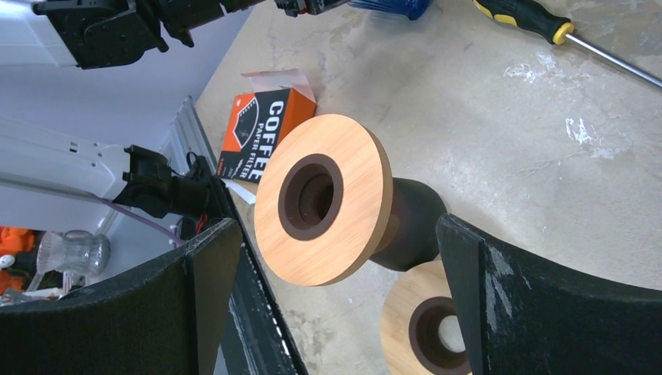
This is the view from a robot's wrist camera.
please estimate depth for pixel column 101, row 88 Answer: Relative to the camera, pixel column 101, row 88 sits at a depth of 66.4 centimeters.
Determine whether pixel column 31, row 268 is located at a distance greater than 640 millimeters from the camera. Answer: Yes.
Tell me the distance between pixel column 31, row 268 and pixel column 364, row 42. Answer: Between pixel column 31, row 268 and pixel column 364, row 42, the distance is 173.0 centimeters.
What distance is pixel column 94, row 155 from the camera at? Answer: The camera is separated from pixel column 94, row 155 by 44.1 centimeters.
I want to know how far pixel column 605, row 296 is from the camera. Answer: The camera sees pixel column 605, row 296 at a depth of 6.3 centimeters.
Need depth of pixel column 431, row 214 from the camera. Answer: Measured from the camera, pixel column 431, row 214 is 30.0 centimeters away.
